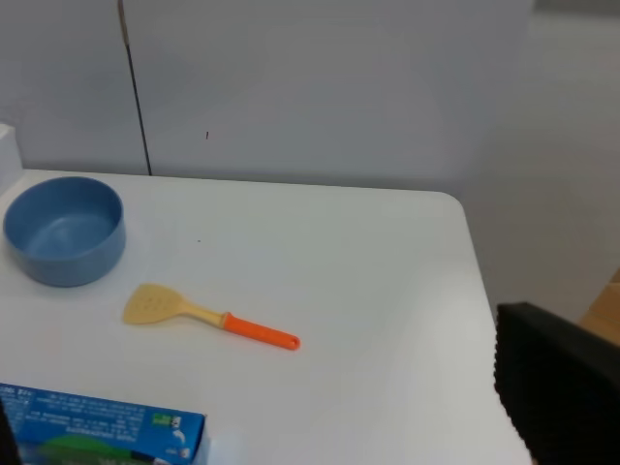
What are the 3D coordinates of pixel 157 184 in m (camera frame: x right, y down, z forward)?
(-0.192, -0.060, 0.734)

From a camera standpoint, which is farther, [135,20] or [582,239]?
[582,239]

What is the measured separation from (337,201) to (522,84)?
0.249 meters

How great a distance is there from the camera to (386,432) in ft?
1.757

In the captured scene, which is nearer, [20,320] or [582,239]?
[20,320]

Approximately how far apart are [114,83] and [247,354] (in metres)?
0.328

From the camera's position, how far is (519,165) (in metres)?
0.730

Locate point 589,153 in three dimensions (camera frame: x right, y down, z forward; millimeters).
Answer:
(332, -95, 714)

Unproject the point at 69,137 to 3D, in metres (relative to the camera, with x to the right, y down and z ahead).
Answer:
(-0.288, -0.114, 0.706)

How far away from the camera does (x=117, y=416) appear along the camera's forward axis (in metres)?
0.464

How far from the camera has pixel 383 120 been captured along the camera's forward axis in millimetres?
679

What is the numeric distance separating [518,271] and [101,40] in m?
0.655

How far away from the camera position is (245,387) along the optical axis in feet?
1.815

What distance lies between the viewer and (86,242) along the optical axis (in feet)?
2.154

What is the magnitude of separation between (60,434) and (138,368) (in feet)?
0.375

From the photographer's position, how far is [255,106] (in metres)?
0.668

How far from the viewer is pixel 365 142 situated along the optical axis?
70.5cm

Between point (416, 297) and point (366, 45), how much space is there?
0.893 feet

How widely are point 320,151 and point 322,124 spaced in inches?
1.64

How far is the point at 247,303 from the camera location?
620 mm

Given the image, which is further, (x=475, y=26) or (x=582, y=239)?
(x=582, y=239)
